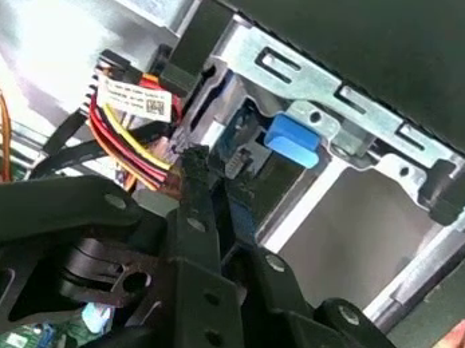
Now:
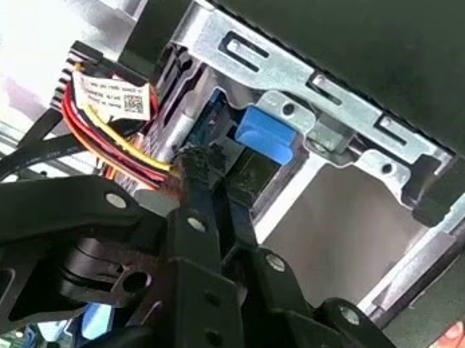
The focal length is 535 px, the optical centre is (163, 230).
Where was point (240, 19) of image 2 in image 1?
[273, 35]
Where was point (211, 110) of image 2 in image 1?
[238, 116]
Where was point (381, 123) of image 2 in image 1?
[401, 130]
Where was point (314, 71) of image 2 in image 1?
[341, 83]
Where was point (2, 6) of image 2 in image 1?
[23, 13]
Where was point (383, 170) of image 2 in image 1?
[401, 173]
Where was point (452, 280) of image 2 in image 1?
out of view
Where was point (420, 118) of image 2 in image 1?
[437, 126]
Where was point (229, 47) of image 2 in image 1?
[265, 61]
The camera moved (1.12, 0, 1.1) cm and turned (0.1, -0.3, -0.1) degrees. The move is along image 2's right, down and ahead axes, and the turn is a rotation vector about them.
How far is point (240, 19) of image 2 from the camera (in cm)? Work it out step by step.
Same point in image 1: (273, 35)
Lens distortion: small
Corrected for the turn = (273, 35) rotated by (-0.1, 0.3, 0.1) degrees = (276, 36)
Shift in x = 276 - 240 = 36 px
Pixels from centre = 276 - 163 = 113 px
Depth = (focal length × move right - pixels from centre × move ahead) / shift = (535 × 1.12 - 113 × 1.1) / 36 = (599.2 - 124.3) / 36 = 474.9 / 36 = 13.2 cm
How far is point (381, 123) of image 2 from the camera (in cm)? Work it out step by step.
Same point in image 1: (401, 130)
Lens distortion: small
Corrected for the turn = (401, 130) rotated by (-0.1, 0.3, 0.1) degrees = (404, 131)
Shift in x = 404 - 381 = 23 px
Pixels from centre = 404 - 163 = 241 px
Depth = (focal length × move right - pixels from centre × move ahead) / shift = (535 × 1.12 - 241 × 1.1) / 23 = (599.2 - 265.1) / 23 = 334.1 / 23 = 14.5 cm
